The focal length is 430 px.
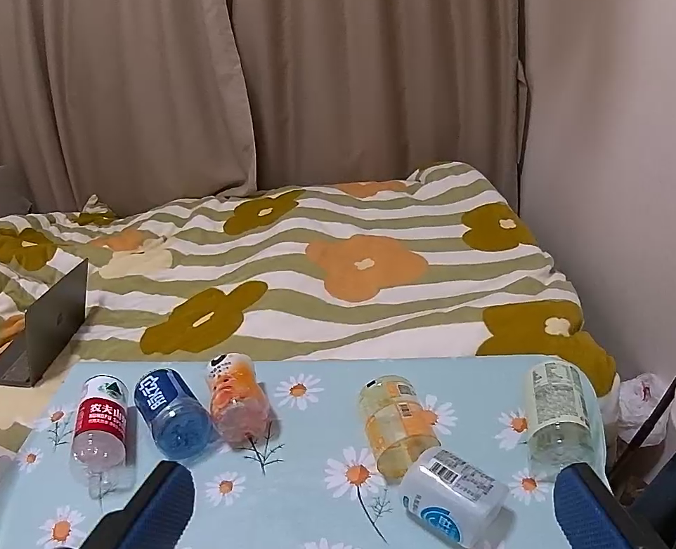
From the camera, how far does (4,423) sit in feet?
2.412

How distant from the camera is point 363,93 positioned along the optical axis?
151.0 centimetres

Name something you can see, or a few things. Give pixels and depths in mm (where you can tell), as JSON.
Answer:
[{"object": "pale green-labelled clear cup", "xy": [559, 418]}, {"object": "blue round logo", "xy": [443, 526], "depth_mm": 286}, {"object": "yellow-orange cup", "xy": [396, 427], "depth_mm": 352}, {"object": "striped flower quilt", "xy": [298, 267], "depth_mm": 1017}, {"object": "open grey laptop", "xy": [41, 327], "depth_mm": 821}]

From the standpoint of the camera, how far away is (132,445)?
0.428m

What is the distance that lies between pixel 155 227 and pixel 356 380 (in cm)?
117.0

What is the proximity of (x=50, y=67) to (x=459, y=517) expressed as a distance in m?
1.968

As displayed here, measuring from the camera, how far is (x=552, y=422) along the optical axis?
1.086 feet

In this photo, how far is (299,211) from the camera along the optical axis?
127.8 centimetres

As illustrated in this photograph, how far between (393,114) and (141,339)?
120.4cm

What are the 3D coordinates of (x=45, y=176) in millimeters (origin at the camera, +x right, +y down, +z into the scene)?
(-1303, -492, 1577)

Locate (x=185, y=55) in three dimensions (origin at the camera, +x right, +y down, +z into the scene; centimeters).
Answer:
(-55.3, -81.3, 135.6)

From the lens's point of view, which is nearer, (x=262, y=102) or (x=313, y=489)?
(x=313, y=489)

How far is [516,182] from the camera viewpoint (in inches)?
60.42

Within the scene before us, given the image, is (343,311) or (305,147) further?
(305,147)

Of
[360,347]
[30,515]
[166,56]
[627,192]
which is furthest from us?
[166,56]

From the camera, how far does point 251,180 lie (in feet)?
5.013

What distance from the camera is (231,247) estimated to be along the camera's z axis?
1.247m

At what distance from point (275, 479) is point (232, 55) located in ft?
4.488
